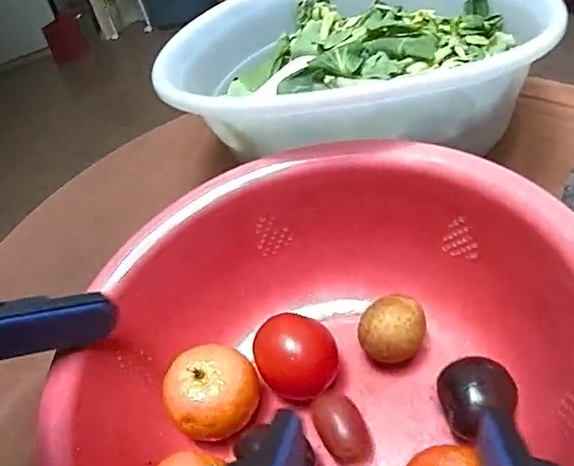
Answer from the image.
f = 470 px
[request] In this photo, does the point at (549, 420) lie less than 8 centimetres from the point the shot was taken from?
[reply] No.
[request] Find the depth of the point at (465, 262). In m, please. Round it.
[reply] Relative to the camera, the point at (465, 262) sits at a depth of 0.17 metres.
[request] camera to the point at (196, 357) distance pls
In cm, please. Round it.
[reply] In this image, the depth of the point at (196, 357) is roughly 17 centimetres.
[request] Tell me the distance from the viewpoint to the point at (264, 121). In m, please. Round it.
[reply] The point at (264, 121) is at a depth of 0.19 metres.
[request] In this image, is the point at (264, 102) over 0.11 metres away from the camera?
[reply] Yes.
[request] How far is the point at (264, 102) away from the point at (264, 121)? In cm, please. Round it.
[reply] As the crow flies, the point at (264, 102) to the point at (264, 121) is 2 centimetres.
